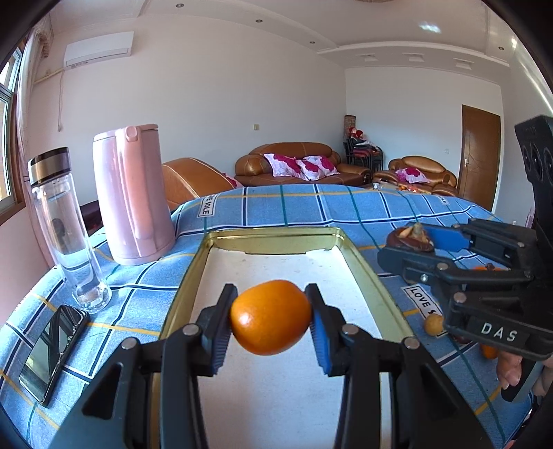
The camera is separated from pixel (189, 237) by 38.1 centimetres.
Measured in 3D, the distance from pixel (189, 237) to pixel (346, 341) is 36.2 centimetres.
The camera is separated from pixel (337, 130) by 387.4 centimetres.
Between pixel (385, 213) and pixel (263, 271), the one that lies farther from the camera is pixel (385, 213).
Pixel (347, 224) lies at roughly 39.3 centimetres from the camera.
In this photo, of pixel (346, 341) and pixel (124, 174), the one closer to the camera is pixel (346, 341).
